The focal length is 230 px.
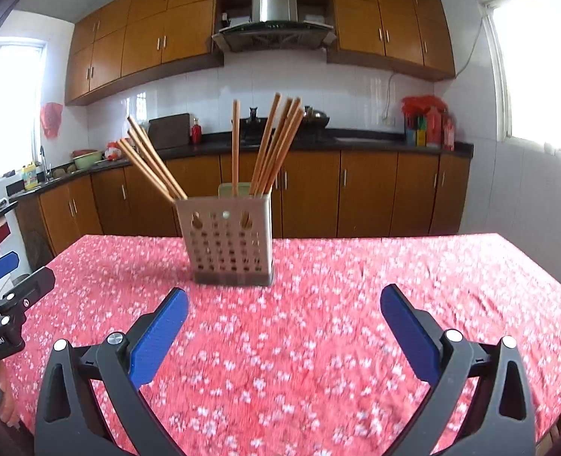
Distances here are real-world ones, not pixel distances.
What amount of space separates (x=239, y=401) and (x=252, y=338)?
0.086 meters

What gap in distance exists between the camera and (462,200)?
4.917ft

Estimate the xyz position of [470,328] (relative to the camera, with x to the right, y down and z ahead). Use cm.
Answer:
(25.9, 14.2, 21.4)

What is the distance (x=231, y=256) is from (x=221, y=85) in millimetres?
1891

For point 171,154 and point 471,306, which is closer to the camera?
point 471,306

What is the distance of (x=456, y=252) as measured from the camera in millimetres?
408

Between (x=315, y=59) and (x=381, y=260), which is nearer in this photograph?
(x=381, y=260)

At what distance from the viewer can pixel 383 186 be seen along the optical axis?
1.462 metres

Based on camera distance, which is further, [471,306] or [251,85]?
[251,85]

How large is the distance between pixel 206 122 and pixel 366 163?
4.456 ft

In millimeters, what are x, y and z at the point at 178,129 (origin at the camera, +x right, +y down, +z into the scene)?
(-889, -851, 1745)

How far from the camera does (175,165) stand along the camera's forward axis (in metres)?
1.380

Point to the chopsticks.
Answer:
[270,147]

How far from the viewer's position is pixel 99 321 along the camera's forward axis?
245 mm

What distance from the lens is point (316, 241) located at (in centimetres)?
47.9

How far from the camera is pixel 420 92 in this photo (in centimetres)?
166.1

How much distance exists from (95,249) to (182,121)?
1.661 metres

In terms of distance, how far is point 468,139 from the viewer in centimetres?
134.1

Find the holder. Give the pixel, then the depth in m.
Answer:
(231, 239), 0.317 m
